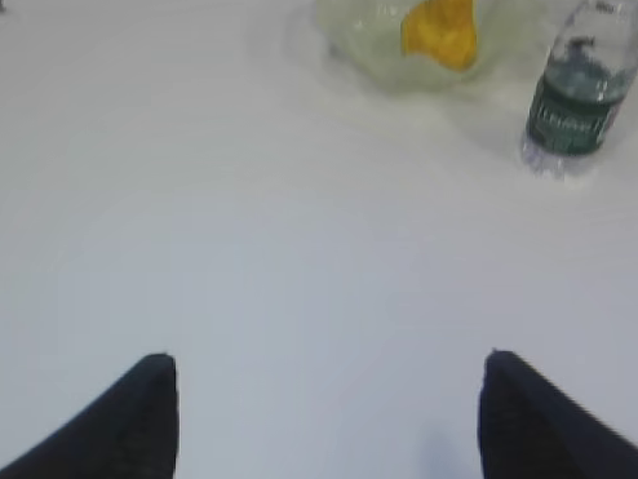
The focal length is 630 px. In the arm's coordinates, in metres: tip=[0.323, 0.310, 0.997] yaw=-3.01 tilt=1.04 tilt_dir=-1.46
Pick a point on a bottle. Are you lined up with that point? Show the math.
Bottle: at (581, 84)
Going straight down, the gripper lands: below the image
Gap right in the image ≈ 0.181 m
Gap up in the image ≈ 0.303 m
Image right, in the arm's axes = (cos(yaw), sin(yaw)) = (cos(-3.01), sin(-3.01)) = (-0.991, -0.131)
Image up, in the arm's axes = (-sin(yaw), cos(yaw)) = (0.131, -0.991)
Move = gap right × image right + gap up × image up = 0.181 × (-0.991, -0.131) + 0.303 × (0.131, -0.991) = (-0.140, -0.324) m
Goal = tip + move = (0.323, 0.310) + (-0.140, -0.324) = (0.183, -0.014) m
Length of the move = √((-0.140)² + (-0.324)²) = 0.353 m
Lined up (within 0.02 m)? 0.353 ≥ 0.02, so no
